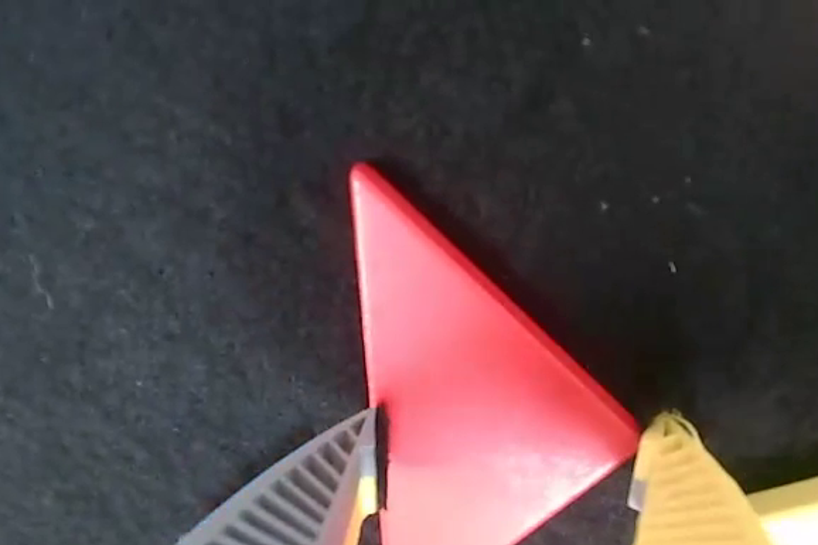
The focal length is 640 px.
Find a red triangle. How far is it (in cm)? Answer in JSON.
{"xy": [504, 431], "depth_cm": 12.2}
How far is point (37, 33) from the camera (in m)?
0.12
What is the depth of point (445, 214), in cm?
11.9
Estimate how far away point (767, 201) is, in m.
0.11
